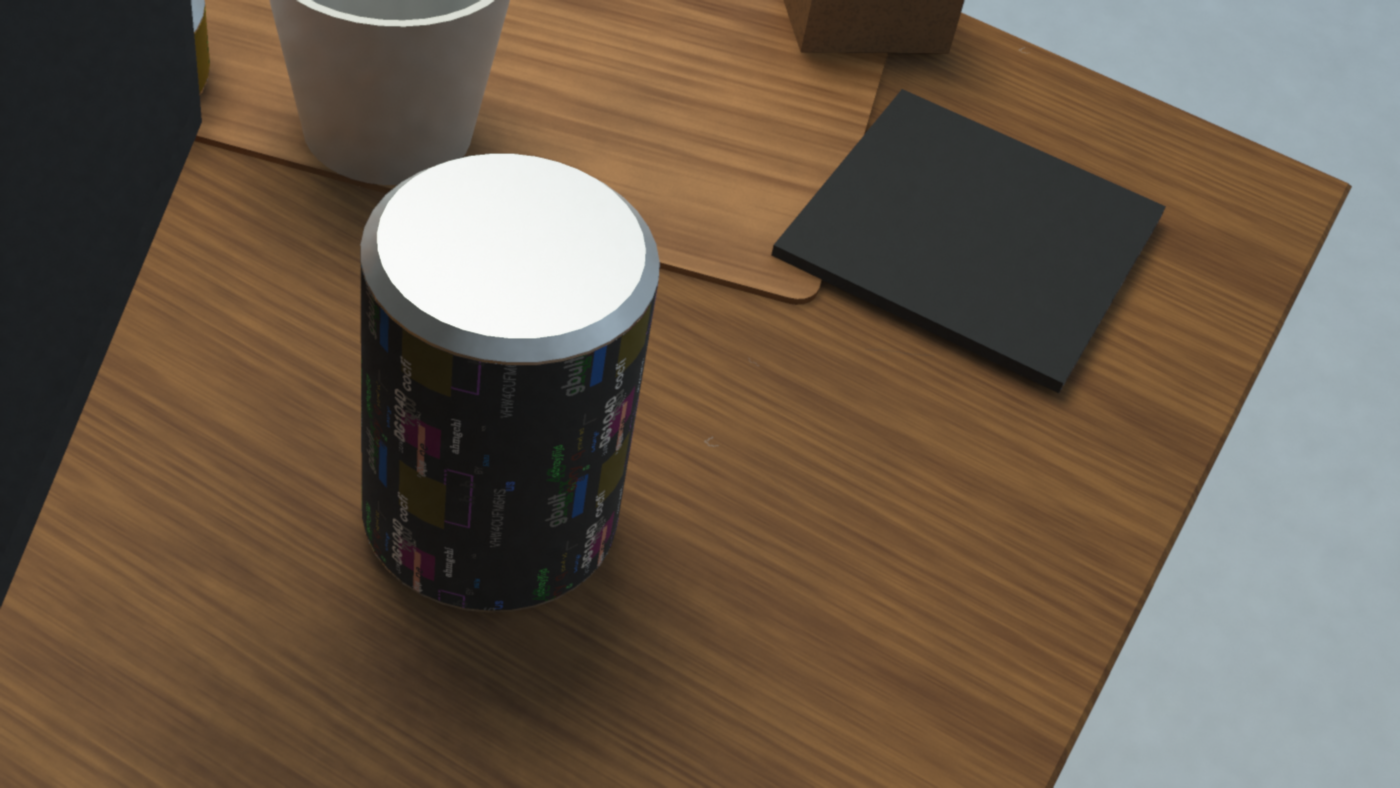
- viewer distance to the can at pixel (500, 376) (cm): 41.7
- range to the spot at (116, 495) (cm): 50.3
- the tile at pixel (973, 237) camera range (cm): 61.7
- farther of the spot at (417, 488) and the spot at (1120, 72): spot at (1120, 72)
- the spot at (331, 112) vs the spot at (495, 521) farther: spot at (331, 112)
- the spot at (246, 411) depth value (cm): 53.0
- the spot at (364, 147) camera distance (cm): 58.5
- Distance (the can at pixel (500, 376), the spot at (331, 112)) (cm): 19.5
